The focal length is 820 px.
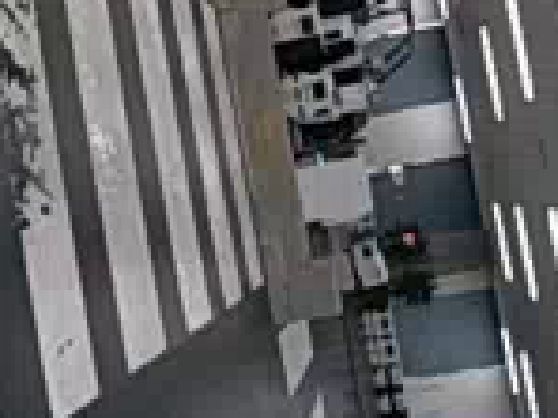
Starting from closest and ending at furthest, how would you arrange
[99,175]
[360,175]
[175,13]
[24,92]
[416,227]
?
1. [24,92]
2. [99,175]
3. [175,13]
4. [360,175]
5. [416,227]

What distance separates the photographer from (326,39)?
981.2cm

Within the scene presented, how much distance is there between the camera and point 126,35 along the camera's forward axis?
3953 millimetres

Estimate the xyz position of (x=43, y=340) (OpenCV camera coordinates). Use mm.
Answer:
(-745, 416, 2527)

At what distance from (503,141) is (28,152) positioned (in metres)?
9.018

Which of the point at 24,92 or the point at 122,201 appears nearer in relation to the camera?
the point at 24,92

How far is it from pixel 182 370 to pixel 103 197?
1100mm

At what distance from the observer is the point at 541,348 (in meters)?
10.794

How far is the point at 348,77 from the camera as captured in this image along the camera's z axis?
10019 millimetres

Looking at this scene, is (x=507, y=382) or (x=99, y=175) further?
(x=507, y=382)

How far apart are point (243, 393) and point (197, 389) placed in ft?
3.545

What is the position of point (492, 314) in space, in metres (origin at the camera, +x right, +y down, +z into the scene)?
(3.482, 1.749, 13.974)

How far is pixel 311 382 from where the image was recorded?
817.4 centimetres

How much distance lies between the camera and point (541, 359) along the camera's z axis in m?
10.952

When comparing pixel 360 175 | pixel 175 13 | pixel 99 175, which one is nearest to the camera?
pixel 99 175

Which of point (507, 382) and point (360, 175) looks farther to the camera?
point (507, 382)

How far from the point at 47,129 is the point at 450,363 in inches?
481.76

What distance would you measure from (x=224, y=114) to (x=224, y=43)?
2.805 feet

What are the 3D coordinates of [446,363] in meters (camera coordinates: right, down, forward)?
(2.776, 2.602, 14.136)

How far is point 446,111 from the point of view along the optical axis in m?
13.555

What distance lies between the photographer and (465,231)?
13726 millimetres

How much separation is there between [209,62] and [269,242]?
1717 mm

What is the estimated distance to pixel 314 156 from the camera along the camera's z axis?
31.109ft
